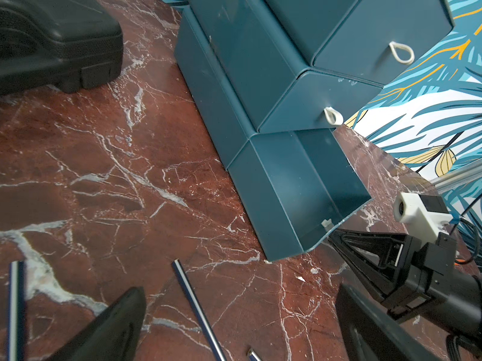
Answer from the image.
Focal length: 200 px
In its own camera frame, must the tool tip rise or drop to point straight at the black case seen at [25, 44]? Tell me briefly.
Looks like up.
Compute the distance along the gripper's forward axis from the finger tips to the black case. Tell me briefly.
Roughly 0.143m ahead of the tips.
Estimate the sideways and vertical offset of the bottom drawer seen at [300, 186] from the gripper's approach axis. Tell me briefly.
Go 0.095m right and 0.067m down.
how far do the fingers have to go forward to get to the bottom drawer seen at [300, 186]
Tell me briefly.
0.222m forward.
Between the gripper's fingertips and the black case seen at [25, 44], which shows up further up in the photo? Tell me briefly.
In the photo, the black case seen at [25, 44] appears further up.
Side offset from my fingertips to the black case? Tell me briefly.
That's 0.186m left.
